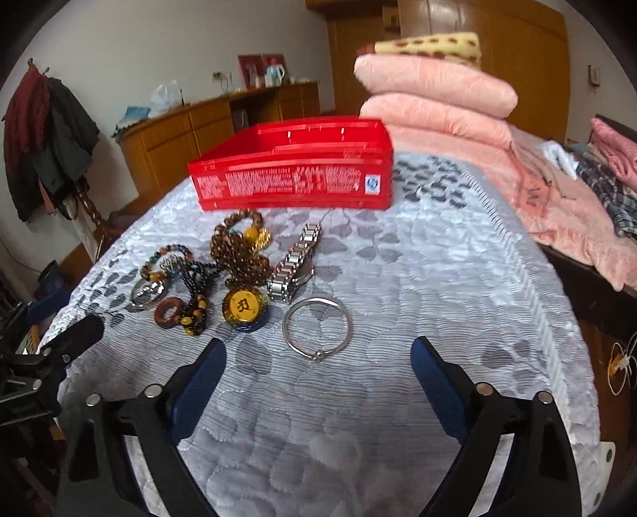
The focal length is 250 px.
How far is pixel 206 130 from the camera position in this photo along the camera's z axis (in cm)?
139.7

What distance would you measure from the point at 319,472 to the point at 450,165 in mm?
446

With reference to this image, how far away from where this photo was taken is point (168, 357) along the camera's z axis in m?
0.142

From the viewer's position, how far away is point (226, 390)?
0.413 feet

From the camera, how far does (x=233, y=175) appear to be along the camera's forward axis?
0.250 meters

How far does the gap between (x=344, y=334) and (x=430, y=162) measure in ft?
1.155

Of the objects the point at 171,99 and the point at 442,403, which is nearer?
the point at 442,403

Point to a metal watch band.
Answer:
[297, 263]

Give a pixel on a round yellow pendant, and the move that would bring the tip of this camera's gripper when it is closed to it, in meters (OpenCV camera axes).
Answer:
(241, 308), offset (-0.055, -0.010, 0.035)

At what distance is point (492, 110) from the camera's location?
0.568m

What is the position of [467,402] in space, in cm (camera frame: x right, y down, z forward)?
(4.7, 4.2, 5.9)

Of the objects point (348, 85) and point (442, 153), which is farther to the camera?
point (348, 85)

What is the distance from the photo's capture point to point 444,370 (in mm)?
76

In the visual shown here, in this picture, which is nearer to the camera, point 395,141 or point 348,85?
point 395,141

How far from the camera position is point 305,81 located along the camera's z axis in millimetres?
2102

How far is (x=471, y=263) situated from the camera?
18.2 cm

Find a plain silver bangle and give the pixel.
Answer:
(317, 329)

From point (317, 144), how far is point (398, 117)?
23.20 inches

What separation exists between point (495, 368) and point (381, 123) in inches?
14.53

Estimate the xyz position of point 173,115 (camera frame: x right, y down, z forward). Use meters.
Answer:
(-0.926, -0.999, 1.125)
